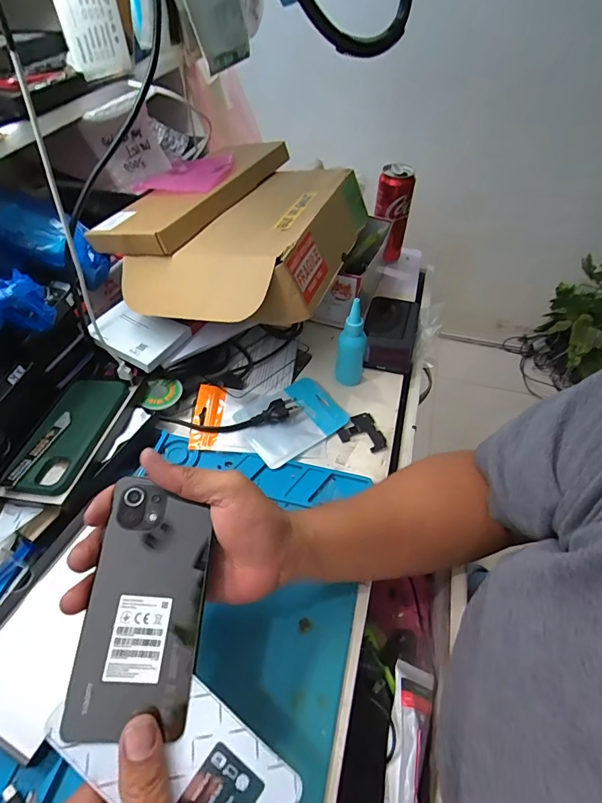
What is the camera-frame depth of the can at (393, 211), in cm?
69.2
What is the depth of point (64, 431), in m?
0.446
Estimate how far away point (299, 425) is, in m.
0.496
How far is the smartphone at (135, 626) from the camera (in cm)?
27.7
